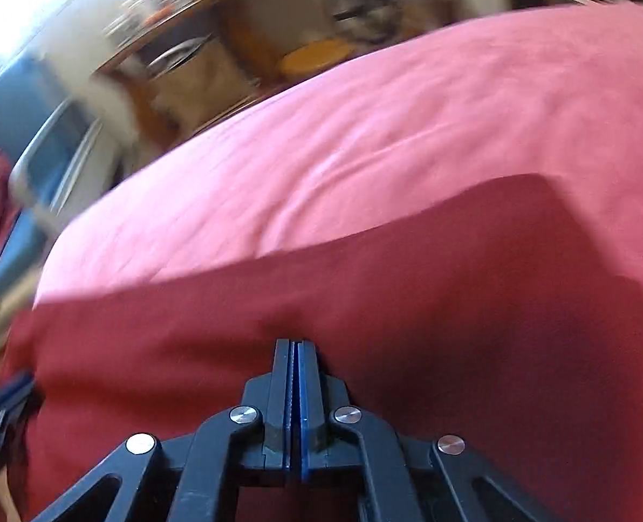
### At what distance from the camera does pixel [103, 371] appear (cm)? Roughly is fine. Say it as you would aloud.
Seventeen centimetres.

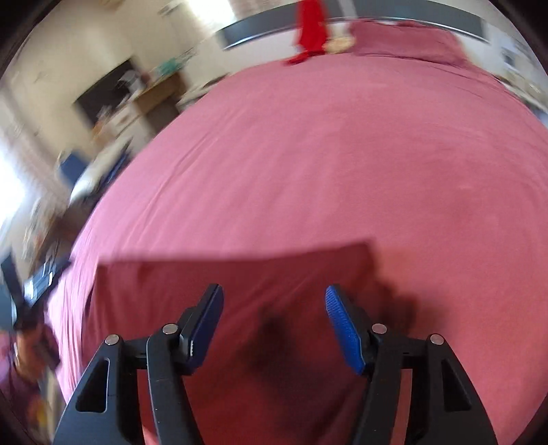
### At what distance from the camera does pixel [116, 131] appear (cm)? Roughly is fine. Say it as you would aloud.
One hundred twenty-nine centimetres.

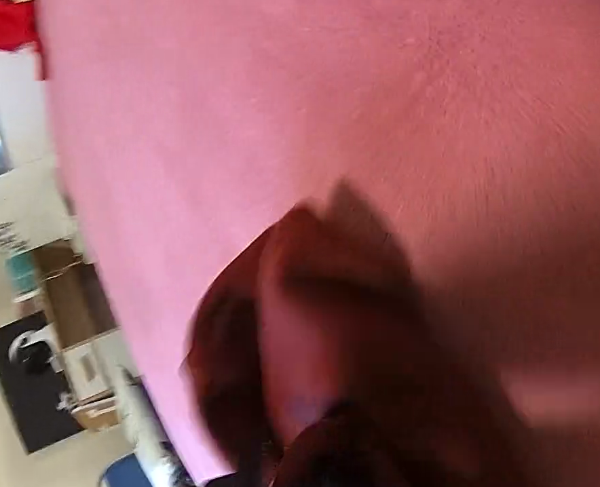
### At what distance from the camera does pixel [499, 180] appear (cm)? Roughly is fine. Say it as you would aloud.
Seven centimetres.

